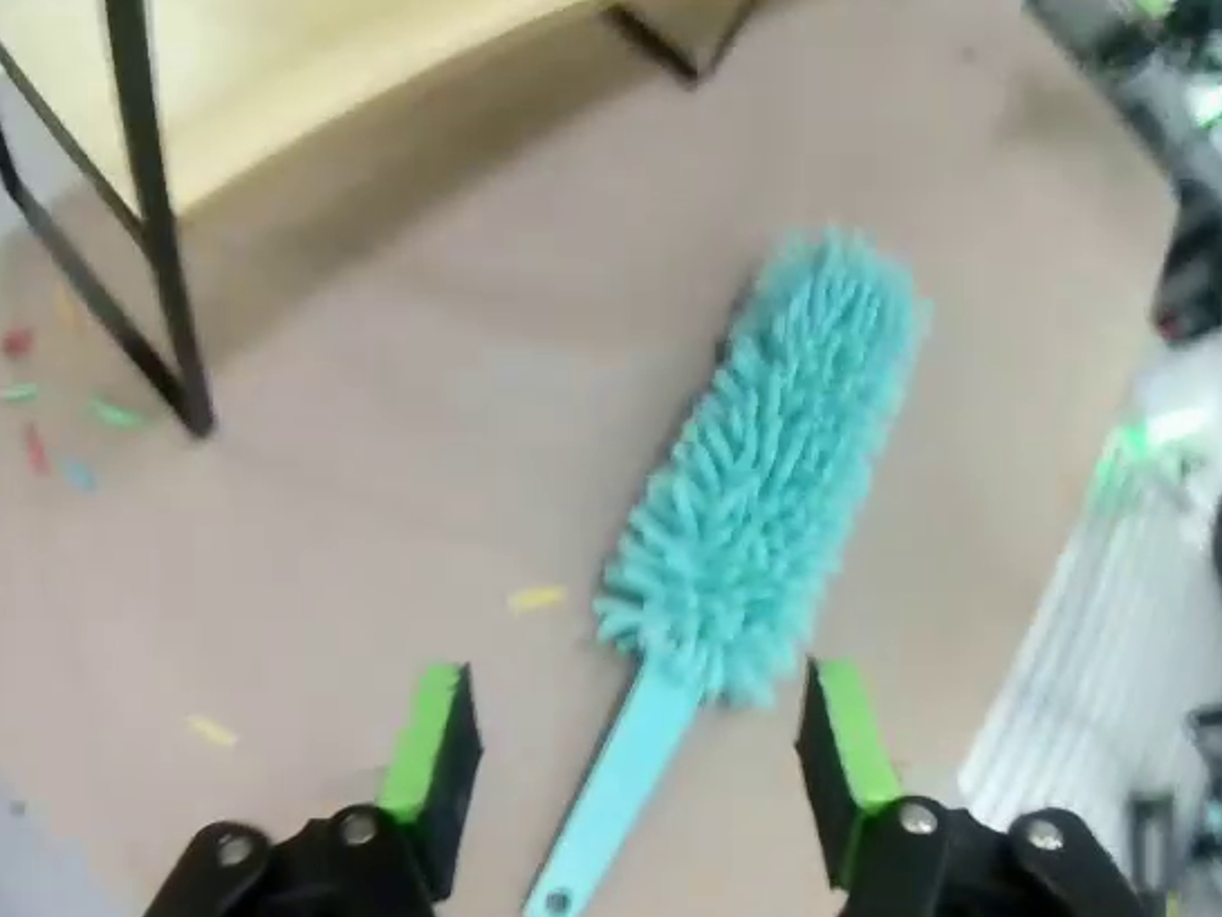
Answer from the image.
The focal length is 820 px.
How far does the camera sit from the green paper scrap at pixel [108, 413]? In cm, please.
~33.0 centimeters
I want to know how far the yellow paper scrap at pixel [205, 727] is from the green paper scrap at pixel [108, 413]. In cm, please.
~15.3 centimeters
